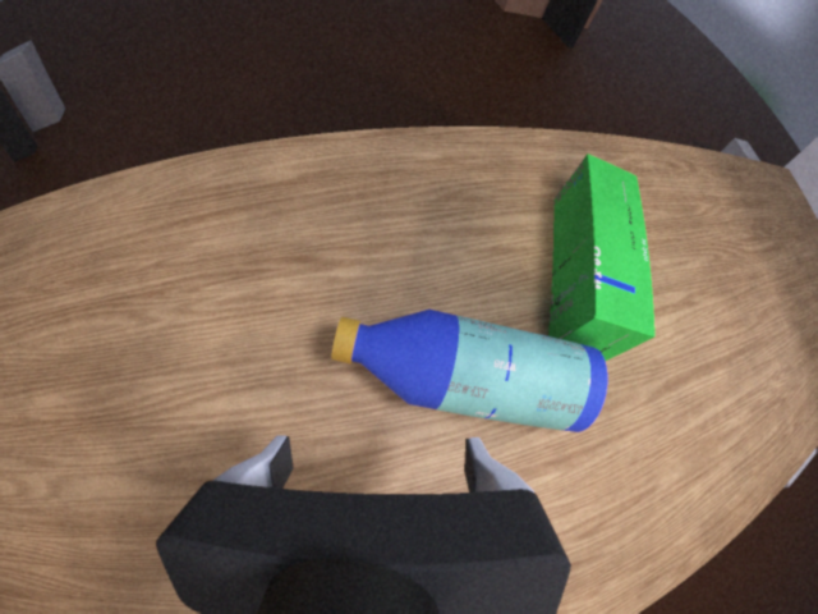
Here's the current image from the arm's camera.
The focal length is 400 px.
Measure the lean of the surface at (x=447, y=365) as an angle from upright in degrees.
71

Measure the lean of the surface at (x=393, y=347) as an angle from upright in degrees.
59

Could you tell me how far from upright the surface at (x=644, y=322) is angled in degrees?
90

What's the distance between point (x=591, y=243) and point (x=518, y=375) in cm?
12.8

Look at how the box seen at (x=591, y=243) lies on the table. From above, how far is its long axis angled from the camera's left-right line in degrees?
78

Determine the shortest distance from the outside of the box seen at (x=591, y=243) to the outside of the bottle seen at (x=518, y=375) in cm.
0.6

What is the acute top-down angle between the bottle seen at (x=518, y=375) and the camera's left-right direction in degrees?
10

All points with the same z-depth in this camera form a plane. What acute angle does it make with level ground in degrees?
24

